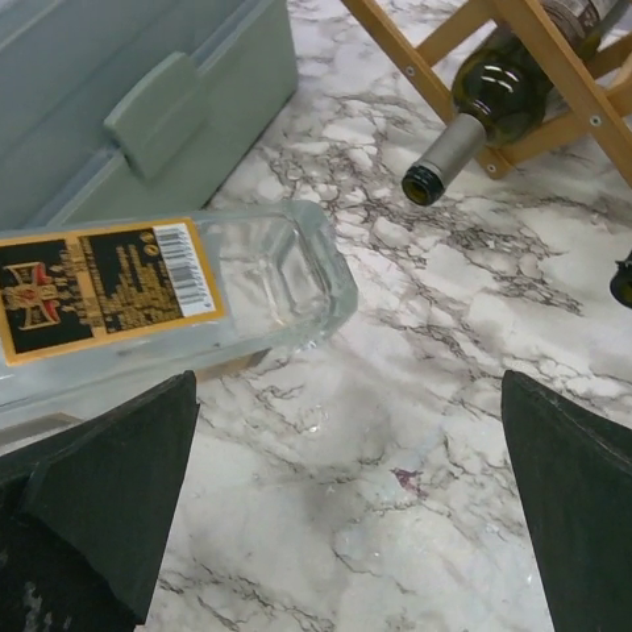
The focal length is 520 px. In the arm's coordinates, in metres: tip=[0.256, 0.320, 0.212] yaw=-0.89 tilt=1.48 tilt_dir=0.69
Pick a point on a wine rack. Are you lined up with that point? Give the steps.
Wine rack: pixel (598, 111)
Where the gripper would land if it went straight down: (415, 538)
Gap right in the picture ≈ 0.148 m
Gap up in the picture ≈ 0.240 m
Picture right, in the arm's axes = (cos(yaw), sin(yaw)) = (cos(-0.89), sin(-0.89)) = (0.629, -0.777)
Picture up, in the arm's axes = (-sin(yaw), cos(yaw)) = (0.777, 0.629)
Move = gap right × picture right + gap up × picture up = 0.148 × (0.629, -0.777) + 0.240 × (0.777, 0.629) = (0.280, 0.036) m
Goal = tip + move = (0.256, 0.320) + (0.280, 0.036) = (0.536, 0.356) m
Distance to move = √(0.280² + 0.036²) = 0.282 m
Lined up (within 0.02 m)? 0.282 ≥ 0.02, so no
